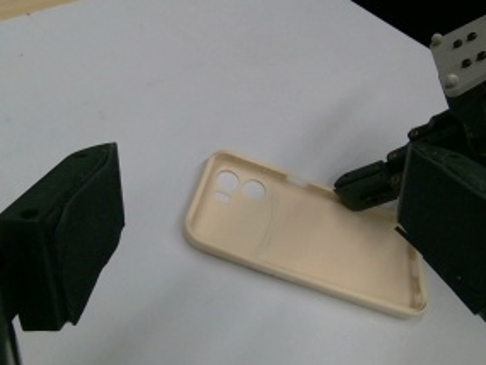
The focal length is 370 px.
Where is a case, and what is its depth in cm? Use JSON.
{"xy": [304, 237], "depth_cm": 26.2}
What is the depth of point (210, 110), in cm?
31.9
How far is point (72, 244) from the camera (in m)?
0.073
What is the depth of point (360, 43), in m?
0.462
